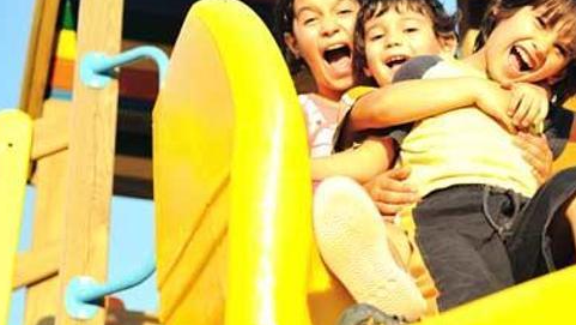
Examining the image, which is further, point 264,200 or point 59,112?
point 59,112

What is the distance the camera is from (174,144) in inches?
80.8

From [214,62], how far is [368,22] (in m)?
0.60

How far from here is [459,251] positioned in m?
1.71

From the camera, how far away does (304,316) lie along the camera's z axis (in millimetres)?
1469

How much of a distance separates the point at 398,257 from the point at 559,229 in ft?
0.80

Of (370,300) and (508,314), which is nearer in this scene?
(508,314)

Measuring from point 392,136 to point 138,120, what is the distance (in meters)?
2.67

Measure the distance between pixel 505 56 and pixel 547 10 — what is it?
0.36 ft

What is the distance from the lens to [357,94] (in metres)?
2.82

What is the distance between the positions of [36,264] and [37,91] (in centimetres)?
169

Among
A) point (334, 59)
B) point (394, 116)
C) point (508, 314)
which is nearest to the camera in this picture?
point (508, 314)

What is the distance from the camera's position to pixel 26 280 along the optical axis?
121 inches

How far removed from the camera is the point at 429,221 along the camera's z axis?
179 centimetres

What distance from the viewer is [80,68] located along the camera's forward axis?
306cm

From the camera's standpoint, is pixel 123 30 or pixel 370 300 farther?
pixel 123 30

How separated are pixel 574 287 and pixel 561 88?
2.85 ft

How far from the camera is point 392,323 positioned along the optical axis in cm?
145

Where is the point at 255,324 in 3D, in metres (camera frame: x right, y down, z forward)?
(-0.04, 0.19, 1.40)

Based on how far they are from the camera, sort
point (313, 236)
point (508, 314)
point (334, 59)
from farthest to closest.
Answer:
point (334, 59)
point (313, 236)
point (508, 314)

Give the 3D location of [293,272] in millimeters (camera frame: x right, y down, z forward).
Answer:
(8, 138, 1457)

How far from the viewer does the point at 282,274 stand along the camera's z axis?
1440mm

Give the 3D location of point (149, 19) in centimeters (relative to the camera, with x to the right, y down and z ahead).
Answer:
(-47, -48, 393)
